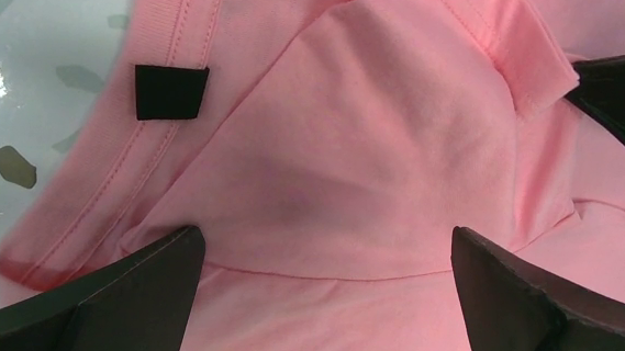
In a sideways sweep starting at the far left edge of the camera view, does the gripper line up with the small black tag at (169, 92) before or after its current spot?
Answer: before
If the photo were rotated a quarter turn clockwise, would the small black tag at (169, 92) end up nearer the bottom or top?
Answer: top
